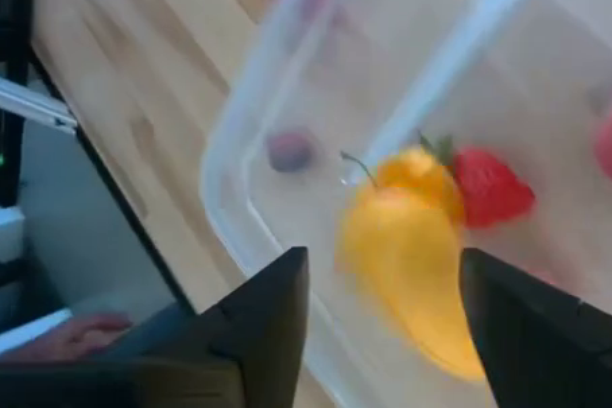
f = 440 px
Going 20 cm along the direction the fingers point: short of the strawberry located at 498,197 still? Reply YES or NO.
NO.

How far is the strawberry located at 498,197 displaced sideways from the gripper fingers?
4.8 cm to the right.

